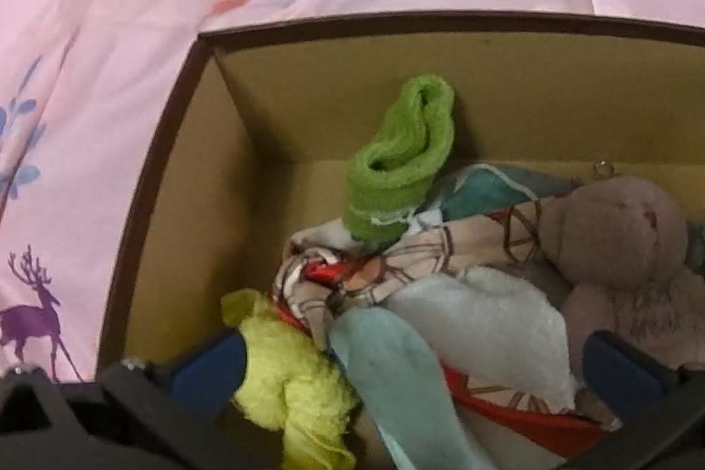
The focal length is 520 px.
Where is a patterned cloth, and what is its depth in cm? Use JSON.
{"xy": [403, 268], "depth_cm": 22.1}
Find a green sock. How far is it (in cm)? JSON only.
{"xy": [403, 157], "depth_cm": 22.8}
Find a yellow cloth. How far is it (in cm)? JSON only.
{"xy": [284, 384], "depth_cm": 19.6}
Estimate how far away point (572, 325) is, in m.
0.201
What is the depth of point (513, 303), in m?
0.196
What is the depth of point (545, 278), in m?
0.233
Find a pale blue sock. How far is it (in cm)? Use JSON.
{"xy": [410, 392], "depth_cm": 14.7}
